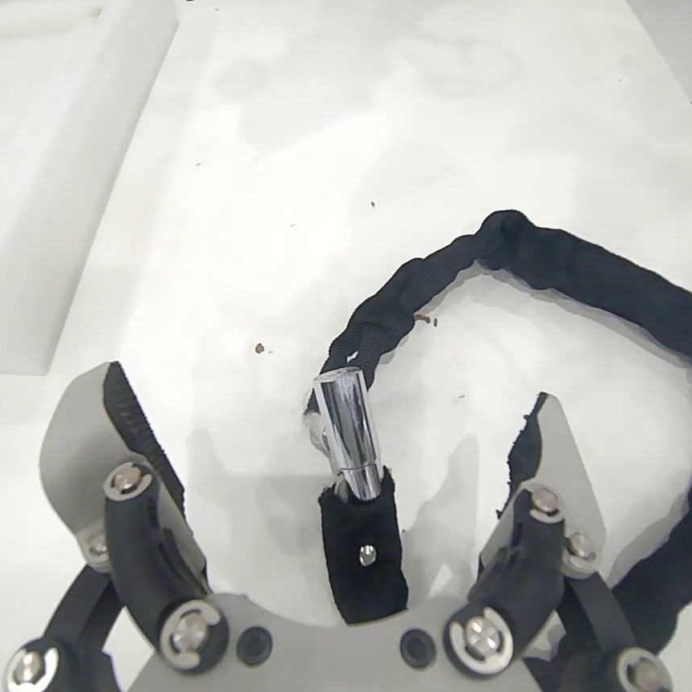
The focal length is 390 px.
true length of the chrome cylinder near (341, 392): 48 mm
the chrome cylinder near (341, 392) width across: 19 mm
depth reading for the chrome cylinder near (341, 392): 137 mm
